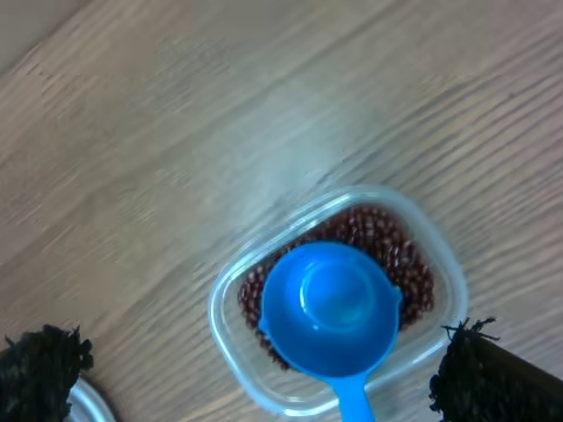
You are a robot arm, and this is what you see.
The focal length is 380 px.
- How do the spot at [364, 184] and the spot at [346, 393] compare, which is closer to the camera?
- The spot at [346, 393].
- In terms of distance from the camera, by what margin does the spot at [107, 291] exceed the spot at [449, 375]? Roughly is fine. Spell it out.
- Twenty-five centimetres.
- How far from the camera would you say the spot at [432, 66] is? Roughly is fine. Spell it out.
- Thirty-one centimetres.
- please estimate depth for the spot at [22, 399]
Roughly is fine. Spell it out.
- Seven centimetres.
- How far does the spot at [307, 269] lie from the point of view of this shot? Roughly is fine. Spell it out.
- Twenty-seven centimetres.
